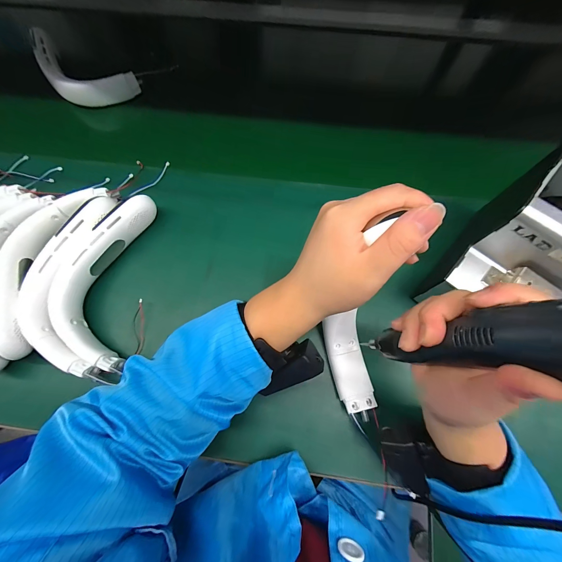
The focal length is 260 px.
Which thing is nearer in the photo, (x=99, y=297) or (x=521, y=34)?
(x=99, y=297)

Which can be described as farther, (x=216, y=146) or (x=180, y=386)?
(x=216, y=146)

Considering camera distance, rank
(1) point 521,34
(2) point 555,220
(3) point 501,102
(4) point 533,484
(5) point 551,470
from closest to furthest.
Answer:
(4) point 533,484
(2) point 555,220
(5) point 551,470
(1) point 521,34
(3) point 501,102

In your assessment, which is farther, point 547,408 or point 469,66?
point 469,66

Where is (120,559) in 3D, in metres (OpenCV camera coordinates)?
(-0.104, 0.181, 0.172)

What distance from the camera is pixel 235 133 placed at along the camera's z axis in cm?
115.3

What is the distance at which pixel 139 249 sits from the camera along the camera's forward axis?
382 millimetres

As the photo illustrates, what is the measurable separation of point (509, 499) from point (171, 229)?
0.45 metres

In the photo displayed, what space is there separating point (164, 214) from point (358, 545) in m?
0.43

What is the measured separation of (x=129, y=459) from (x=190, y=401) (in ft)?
0.25

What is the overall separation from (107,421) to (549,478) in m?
0.47

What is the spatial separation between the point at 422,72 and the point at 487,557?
1.39 m

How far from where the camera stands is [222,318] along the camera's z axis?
9.01 inches

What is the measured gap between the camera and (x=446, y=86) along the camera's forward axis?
3.392 ft

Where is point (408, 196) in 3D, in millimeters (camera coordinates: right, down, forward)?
(85, -56, 176)

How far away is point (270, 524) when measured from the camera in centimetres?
21.6

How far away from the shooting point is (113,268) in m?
0.37

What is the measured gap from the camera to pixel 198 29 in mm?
1513

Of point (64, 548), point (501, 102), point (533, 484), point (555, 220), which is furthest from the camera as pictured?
point (501, 102)

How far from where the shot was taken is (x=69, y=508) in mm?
171

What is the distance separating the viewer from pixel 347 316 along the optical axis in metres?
0.31

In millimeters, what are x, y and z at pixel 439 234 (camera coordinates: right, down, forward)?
(240, -70, 399)

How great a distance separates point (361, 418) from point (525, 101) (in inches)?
58.56
